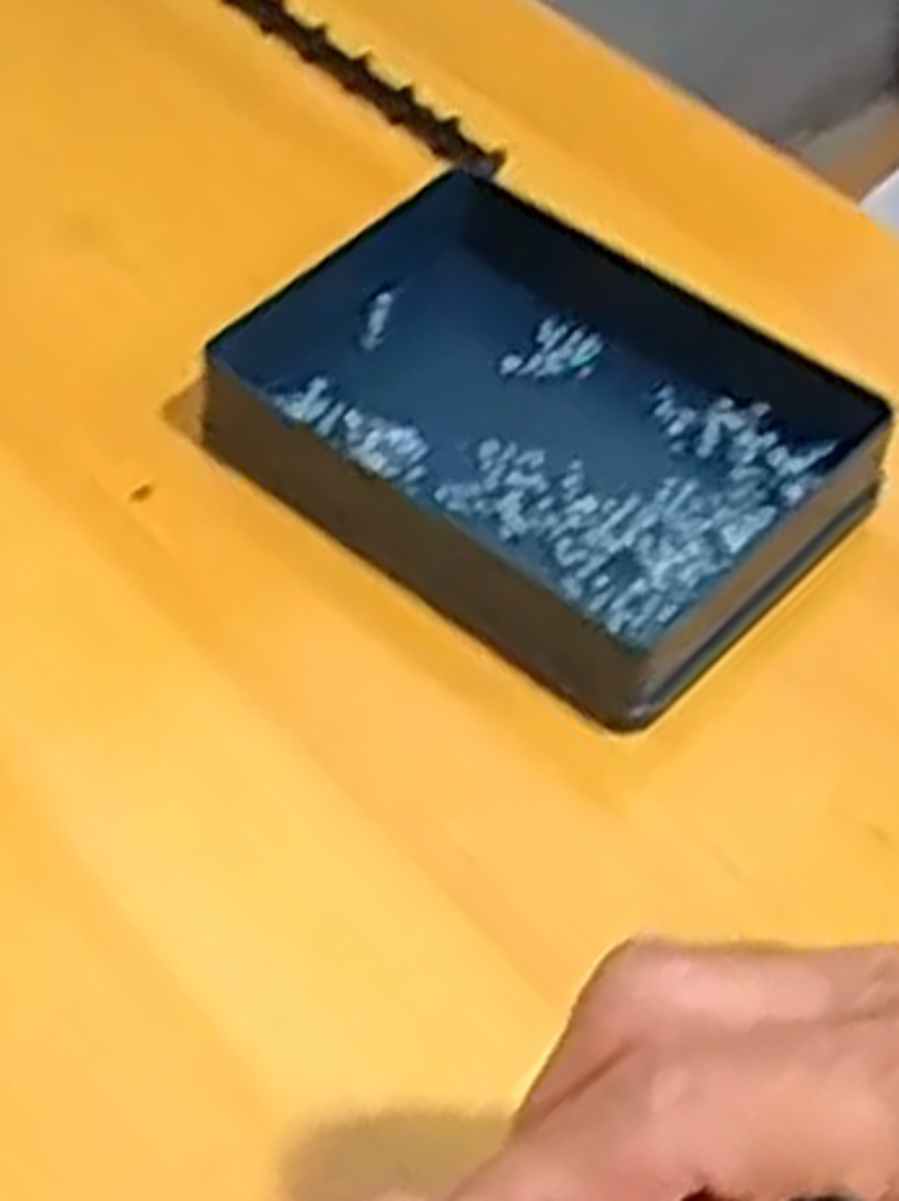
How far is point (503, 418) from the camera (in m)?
0.478
